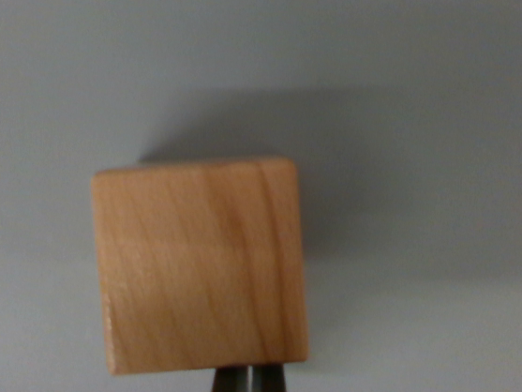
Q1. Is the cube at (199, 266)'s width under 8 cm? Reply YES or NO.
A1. YES

